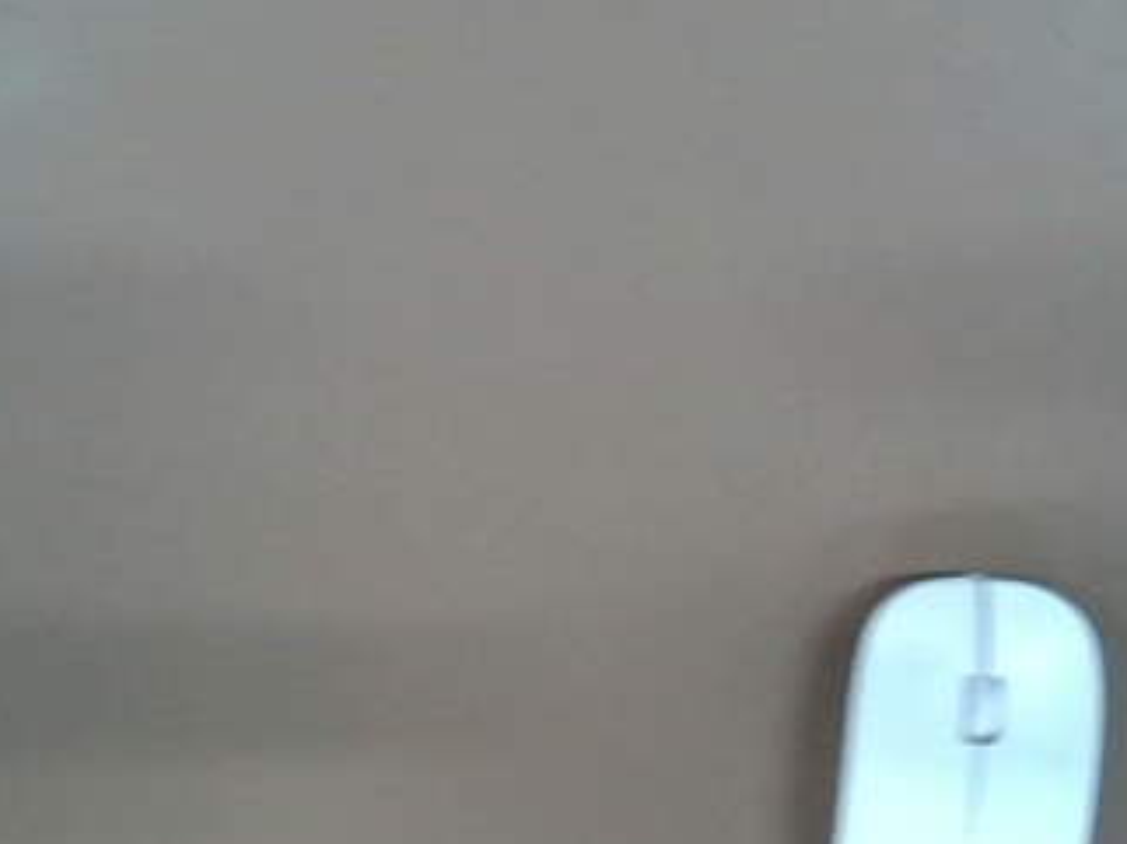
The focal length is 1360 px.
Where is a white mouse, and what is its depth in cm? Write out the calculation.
Location: (974, 691)
Endpoints: (842, 781), (1093, 808)
Apparent span = √((1093 − 842)² + (808 − 781)²) = 252 px
Physical span ≈ 5.7 cm
Depth = focal length × physical span / apparent span = 1360 × 5.7 / 252 = 30.8 cm
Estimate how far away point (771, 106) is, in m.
0.29
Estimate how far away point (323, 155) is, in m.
0.29
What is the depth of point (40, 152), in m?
0.29
